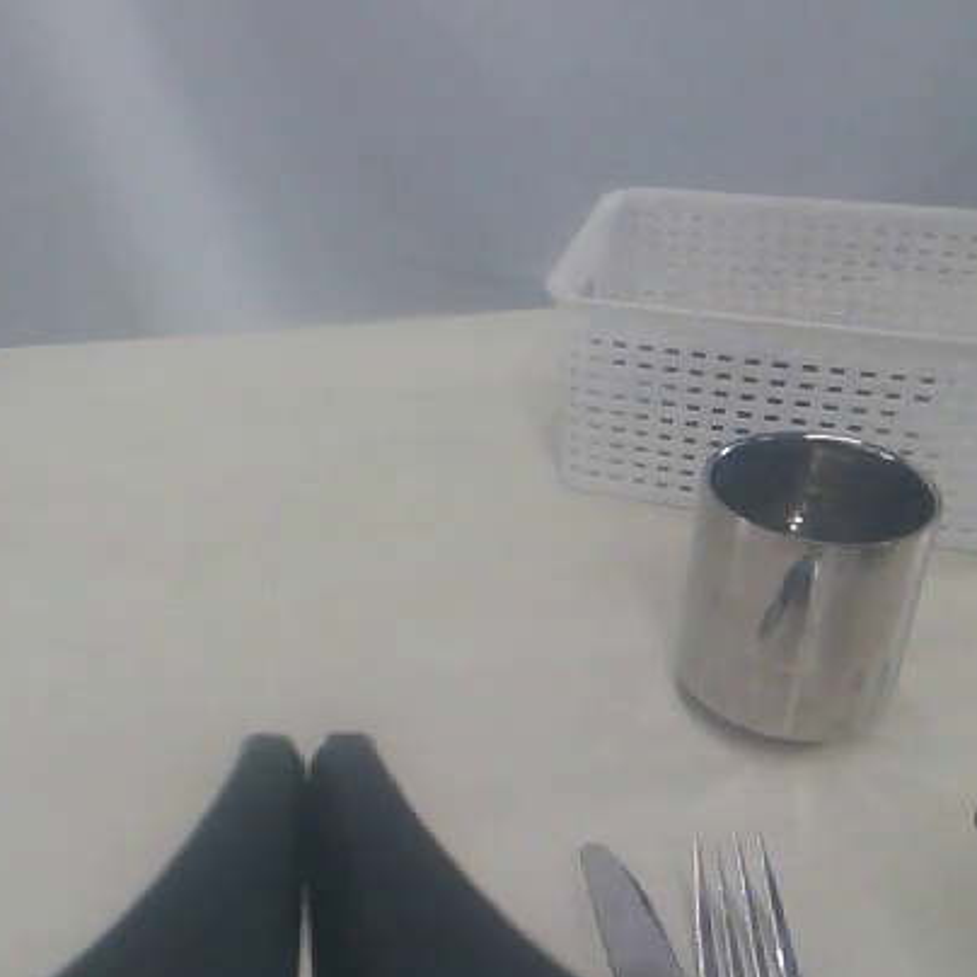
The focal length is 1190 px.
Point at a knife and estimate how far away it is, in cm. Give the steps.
Position in the image: (639, 929)
Opposite edges: (607, 960), (669, 940)
Apparent size = sqrt((669 - 607)^2 + (960 - 940)^2) = 65 px
Actual size ≈ 1.8 cm
Distance = focal length * actual size / apparent size = 1190 * 1.8 / 65 = 33.0 cm
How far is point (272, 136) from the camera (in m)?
0.74
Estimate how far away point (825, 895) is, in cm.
33.7
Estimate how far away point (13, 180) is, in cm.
75.1
